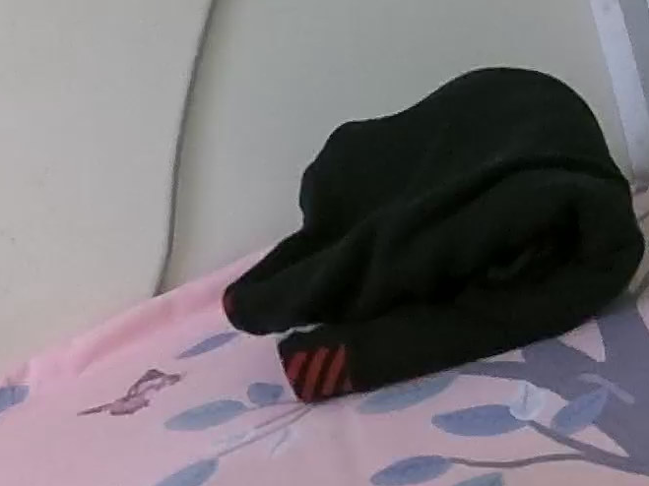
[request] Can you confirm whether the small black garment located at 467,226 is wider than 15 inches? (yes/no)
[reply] No
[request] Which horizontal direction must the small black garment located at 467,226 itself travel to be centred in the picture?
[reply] left
